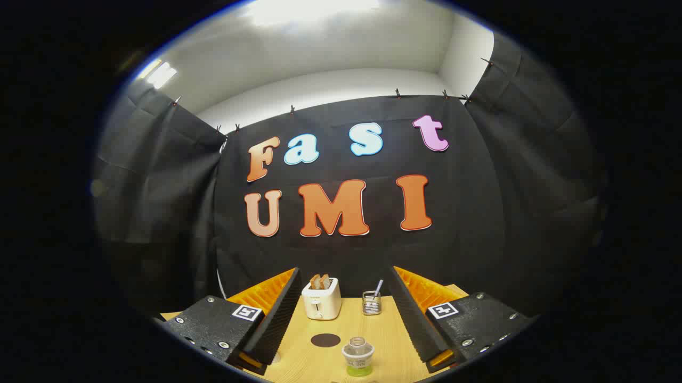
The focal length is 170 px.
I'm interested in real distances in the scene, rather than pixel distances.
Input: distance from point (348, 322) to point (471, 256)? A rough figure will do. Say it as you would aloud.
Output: Sixty-seven centimetres.
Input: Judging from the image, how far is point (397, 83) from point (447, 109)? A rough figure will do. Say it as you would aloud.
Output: Ninety-one centimetres.
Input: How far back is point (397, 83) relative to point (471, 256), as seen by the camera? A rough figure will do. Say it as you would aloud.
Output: Seventy-six centimetres.
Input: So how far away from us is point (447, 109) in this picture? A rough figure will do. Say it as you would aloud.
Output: Eighty-eight centimetres.
